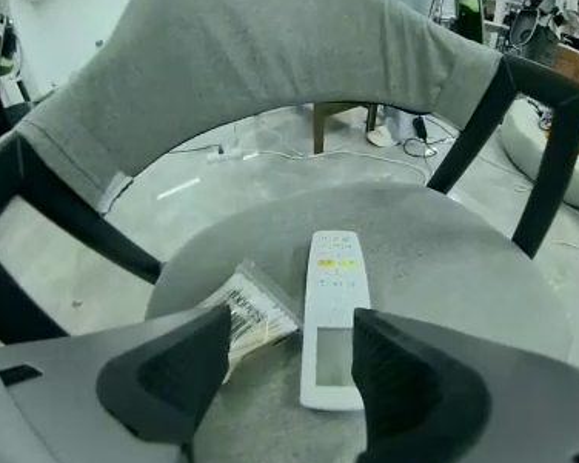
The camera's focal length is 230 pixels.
What depth does the camera see the round grey table at (x=501, y=265) at?
21.3 centimeters

What's the straight distance from pixel (x=354, y=148) over to the round grey table at (x=501, y=265)?
110.4 centimeters

In terms of distance to the camera, which is greater: pixel (x=354, y=148) or pixel (x=136, y=274)?
pixel (x=354, y=148)

Which of pixel (x=439, y=283) and pixel (x=259, y=74) is at the front, depth-wise?
pixel (x=439, y=283)

How much distance lies between pixel (x=259, y=74) and pixel (x=136, y=274), point to point?
30.8 centimeters

